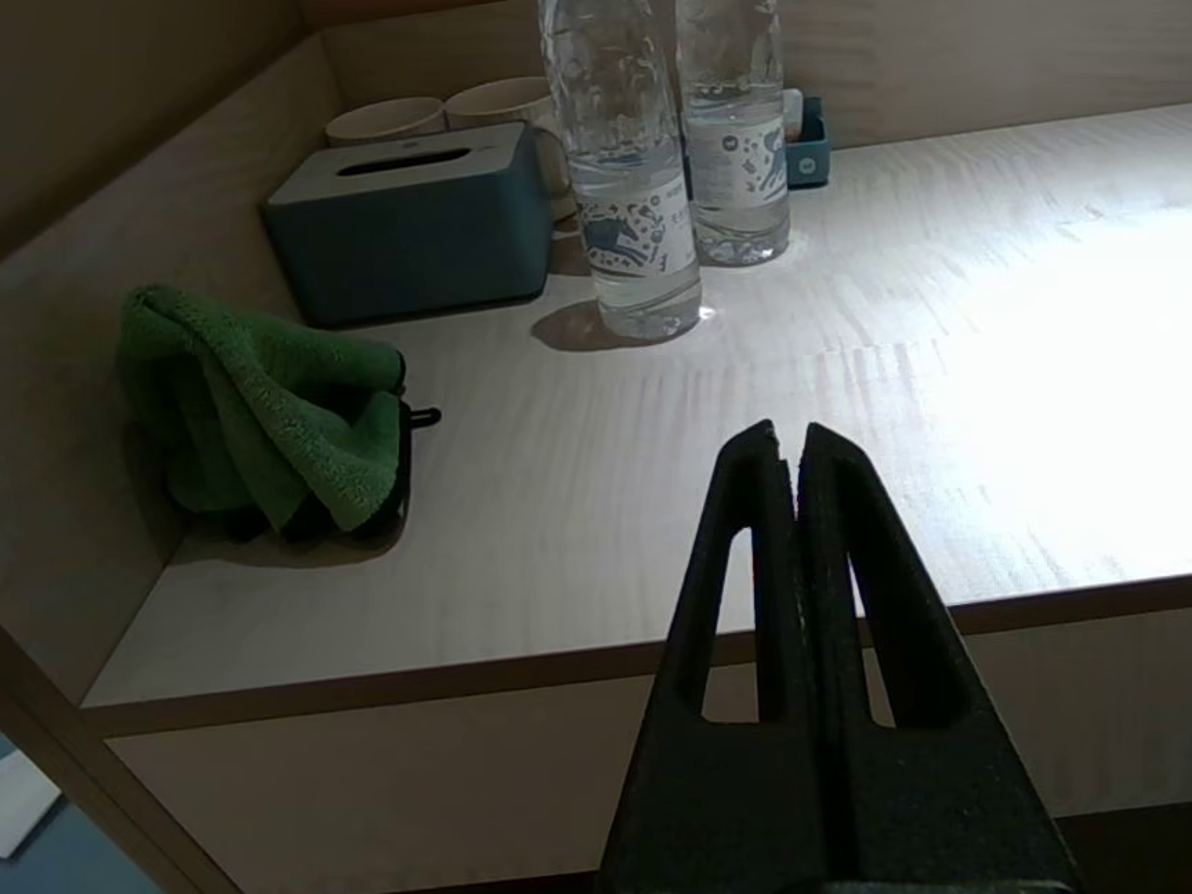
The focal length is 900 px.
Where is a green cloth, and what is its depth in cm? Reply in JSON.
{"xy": [260, 395], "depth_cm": 39.3}
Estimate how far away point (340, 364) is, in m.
0.441
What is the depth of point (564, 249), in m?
0.665
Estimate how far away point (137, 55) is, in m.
0.478
